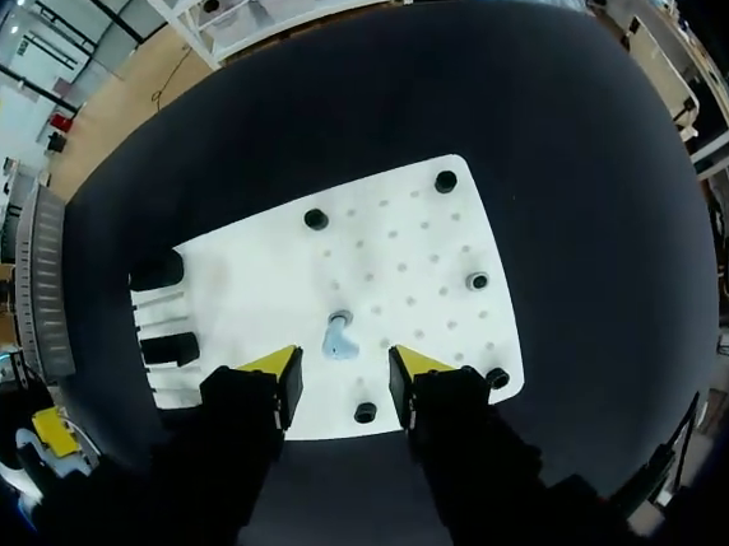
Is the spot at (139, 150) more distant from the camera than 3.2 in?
yes
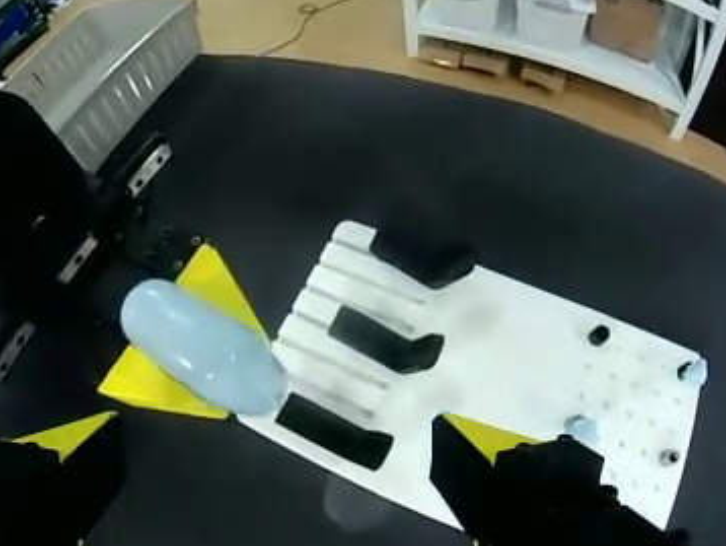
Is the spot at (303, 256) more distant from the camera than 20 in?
no
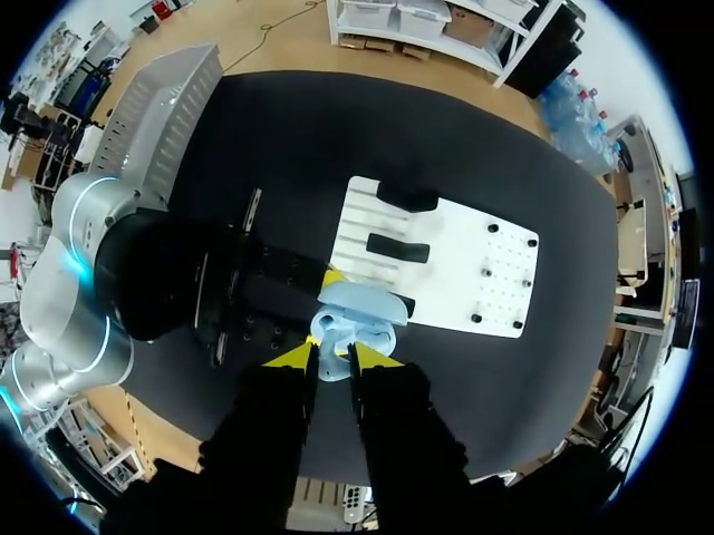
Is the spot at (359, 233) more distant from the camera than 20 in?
no
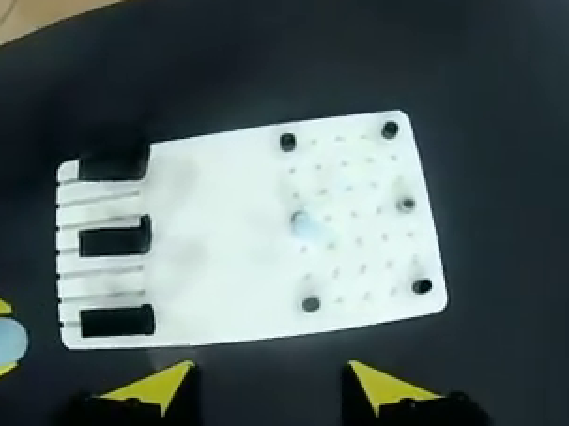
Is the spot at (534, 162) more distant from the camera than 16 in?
no
